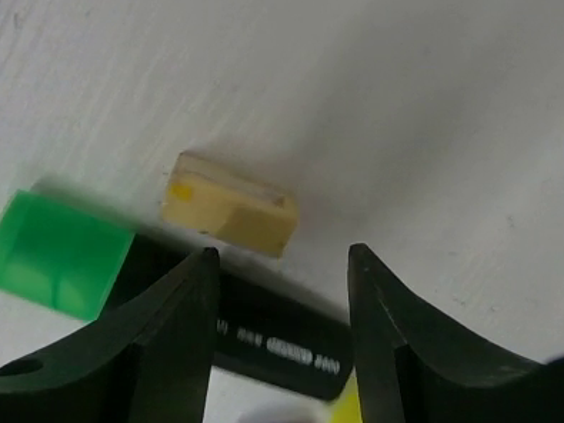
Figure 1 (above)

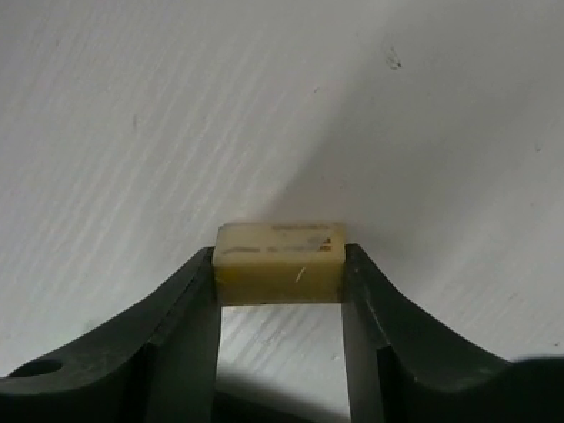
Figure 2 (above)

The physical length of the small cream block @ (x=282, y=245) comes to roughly 3.1 centimetres.
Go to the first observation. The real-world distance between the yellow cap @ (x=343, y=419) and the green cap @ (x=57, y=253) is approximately 9.9 centimetres.
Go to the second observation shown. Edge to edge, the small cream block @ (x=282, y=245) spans 2.0 centimetres.
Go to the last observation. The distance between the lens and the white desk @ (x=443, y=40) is 13.6 centimetres.
